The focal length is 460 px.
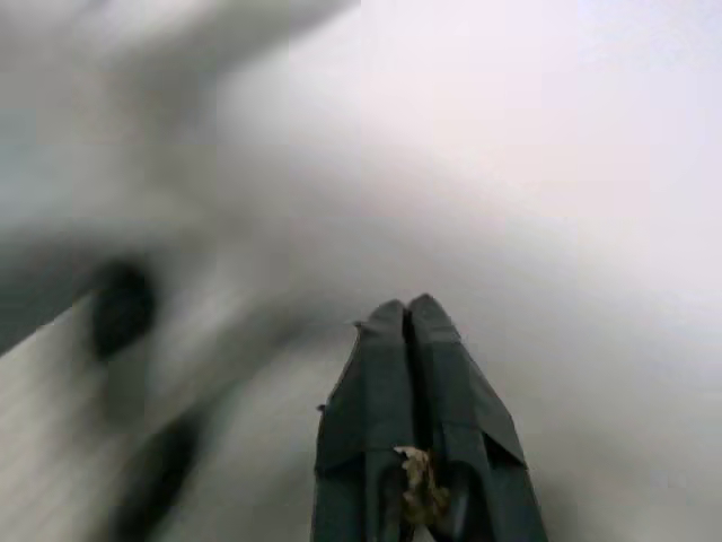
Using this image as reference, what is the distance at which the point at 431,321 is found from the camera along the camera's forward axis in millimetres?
91

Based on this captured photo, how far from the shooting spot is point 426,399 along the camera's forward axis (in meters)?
0.072
